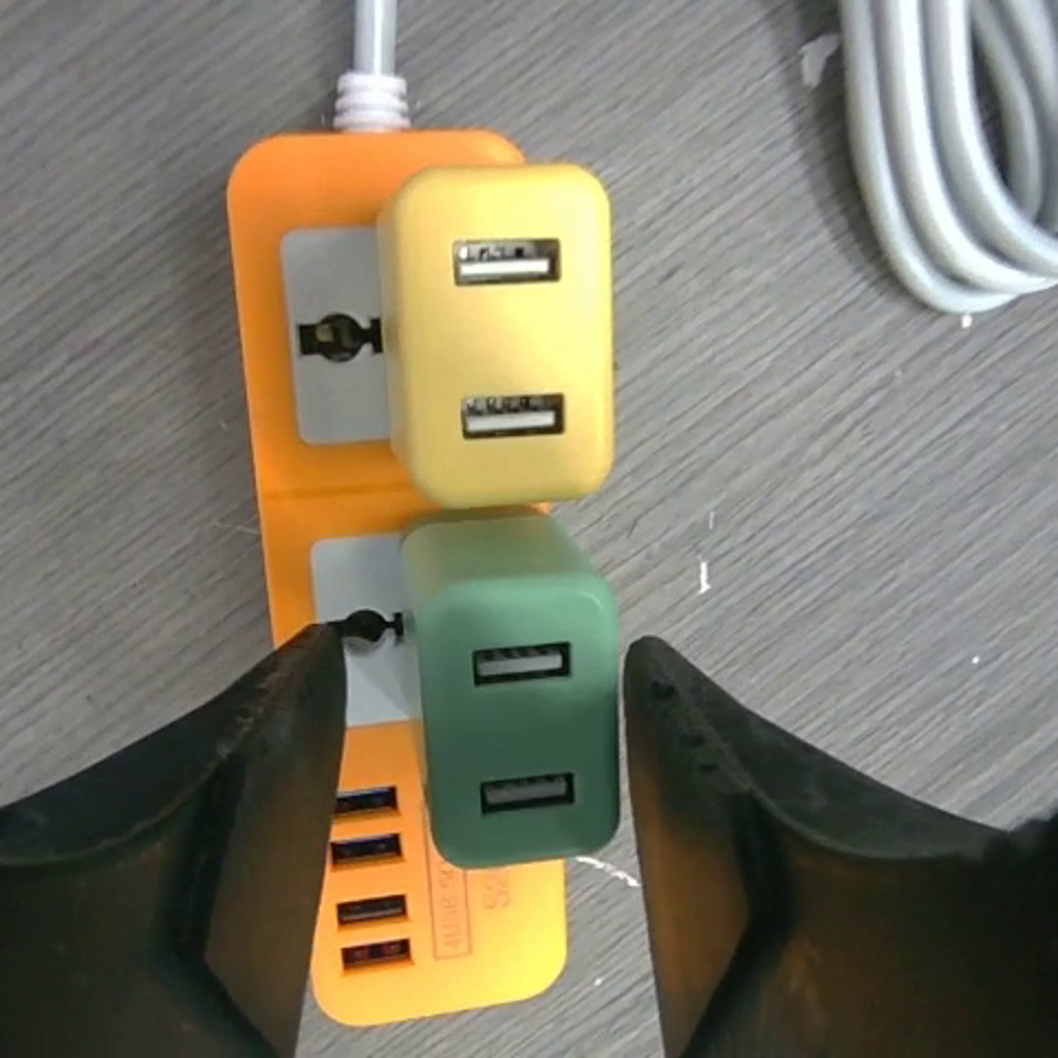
Can I get the width of the yellow plug located at (492,230) (cm)?
3
The yellow plug located at (492,230): how long (cm)?
4
